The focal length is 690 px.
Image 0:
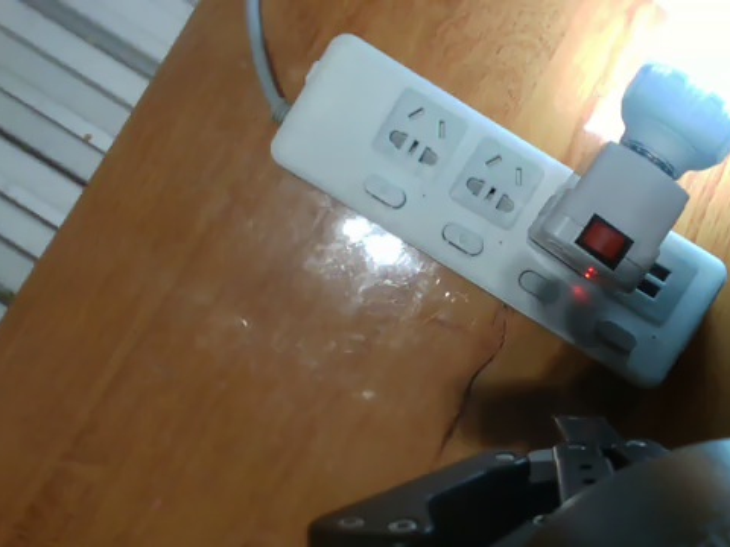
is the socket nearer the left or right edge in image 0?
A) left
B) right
B)

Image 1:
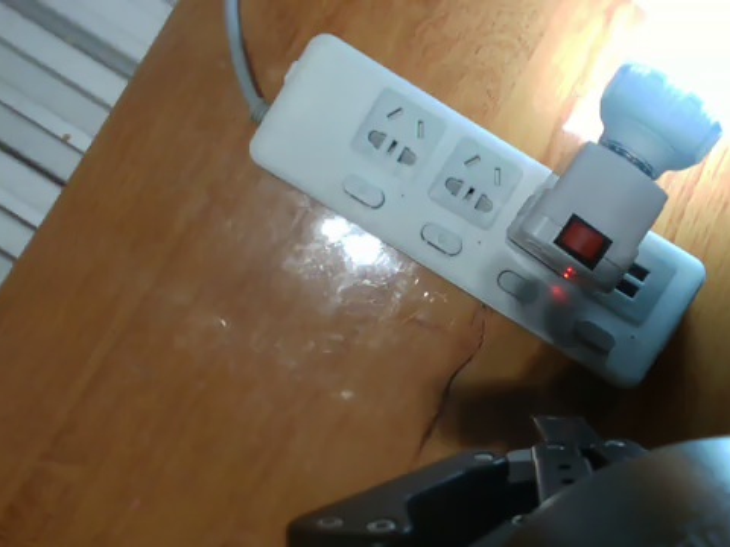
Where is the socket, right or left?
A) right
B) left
A)

